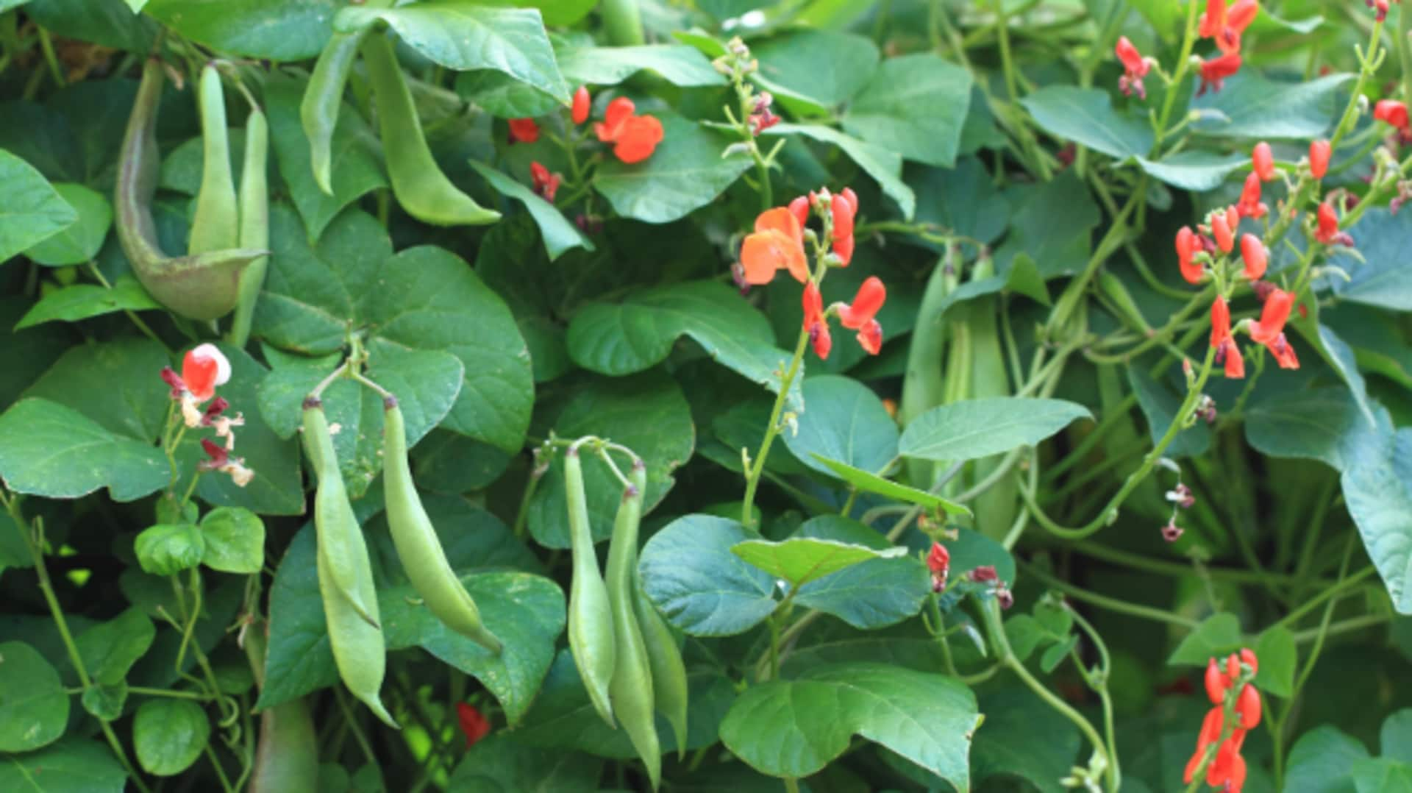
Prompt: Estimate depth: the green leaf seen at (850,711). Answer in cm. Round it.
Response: 80

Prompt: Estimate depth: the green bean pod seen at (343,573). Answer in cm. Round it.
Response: 78

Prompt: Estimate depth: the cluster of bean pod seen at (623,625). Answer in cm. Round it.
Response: 81

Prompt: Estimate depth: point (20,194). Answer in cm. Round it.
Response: 84

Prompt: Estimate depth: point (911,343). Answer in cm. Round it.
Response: 104

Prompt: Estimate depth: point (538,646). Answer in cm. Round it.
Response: 84

